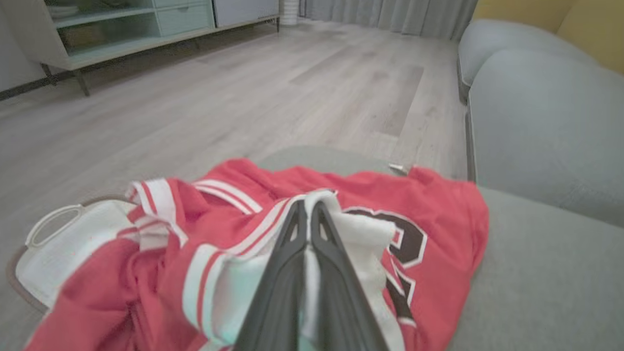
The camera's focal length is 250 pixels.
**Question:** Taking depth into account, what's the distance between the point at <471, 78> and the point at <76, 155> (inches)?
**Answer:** 73.7 in.

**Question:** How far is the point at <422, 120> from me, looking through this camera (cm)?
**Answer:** 128.2 cm.

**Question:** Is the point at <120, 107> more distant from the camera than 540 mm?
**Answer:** Yep.

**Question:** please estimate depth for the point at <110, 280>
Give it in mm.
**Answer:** 136 mm.

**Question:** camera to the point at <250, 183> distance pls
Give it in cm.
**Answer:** 21.8 cm.

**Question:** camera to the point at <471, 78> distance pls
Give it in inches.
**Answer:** 55.4 in.

